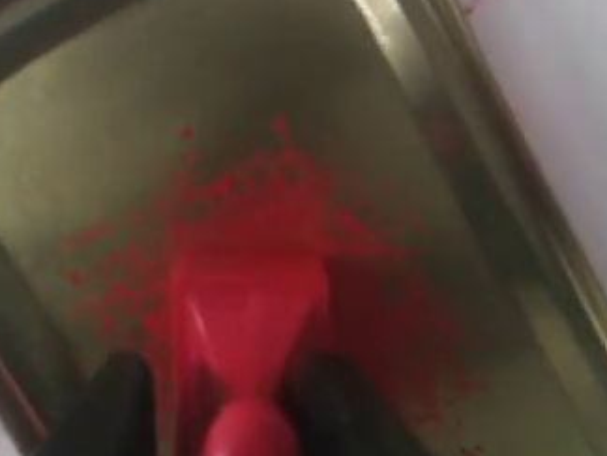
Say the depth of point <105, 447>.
Approximately 0.094 metres
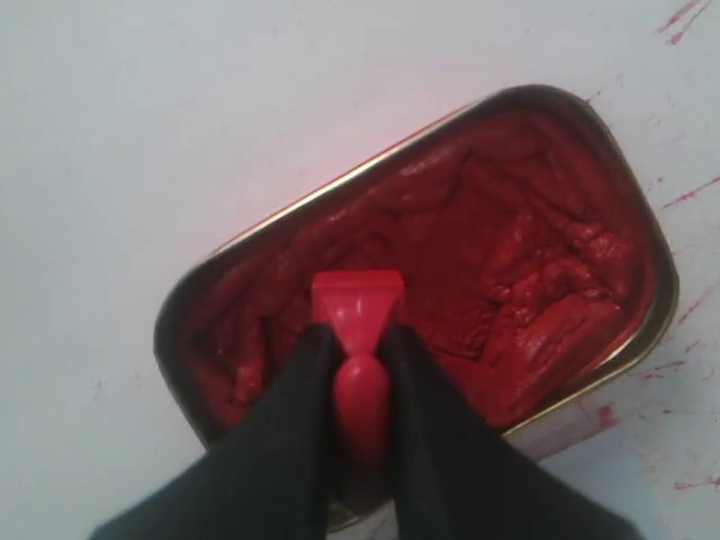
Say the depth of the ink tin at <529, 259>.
Approximately 0.153 metres
